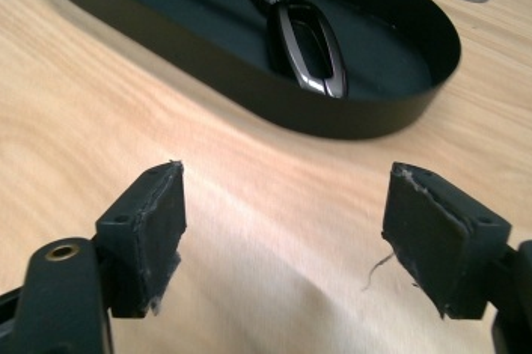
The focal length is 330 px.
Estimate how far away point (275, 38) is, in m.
0.195
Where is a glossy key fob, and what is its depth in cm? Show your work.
Position in the image: (305, 51)
Opposite edges: (270, 53), (338, 48)
Span in the image = √((338 − 270)² + (53 − 48)²) = 68 px
True span ≈ 3.9 cm
Distance = focal length × true span ÷ span in the image = 330 × 3.9 ÷ 68 = 18.9 cm
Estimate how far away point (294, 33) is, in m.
0.192
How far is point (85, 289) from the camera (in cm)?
5.3
